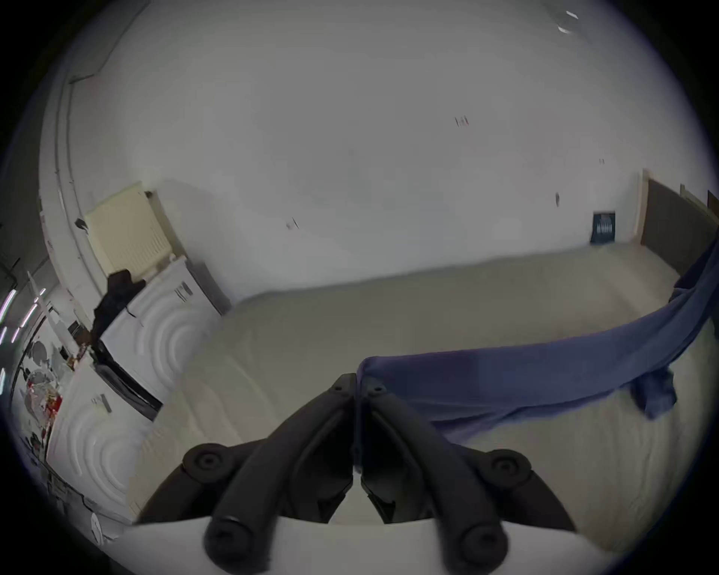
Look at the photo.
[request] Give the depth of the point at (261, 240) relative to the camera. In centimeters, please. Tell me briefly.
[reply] Seen from the camera, the point at (261, 240) lies at a depth of 79.6 centimeters.
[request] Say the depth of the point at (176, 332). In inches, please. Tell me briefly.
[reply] The range from the camera to the point at (176, 332) is 27.3 inches.
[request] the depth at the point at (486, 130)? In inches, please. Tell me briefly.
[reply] Measured from the camera, the point at (486, 130) is 17.1 inches away.
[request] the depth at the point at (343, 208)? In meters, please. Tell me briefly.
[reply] Measured from the camera, the point at (343, 208) is 0.670 meters away.
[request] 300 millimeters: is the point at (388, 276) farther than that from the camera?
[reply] yep
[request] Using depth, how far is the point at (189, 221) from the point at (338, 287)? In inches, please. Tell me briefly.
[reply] Going straight from the point at (189, 221) to the point at (338, 287) covers 32.6 inches.
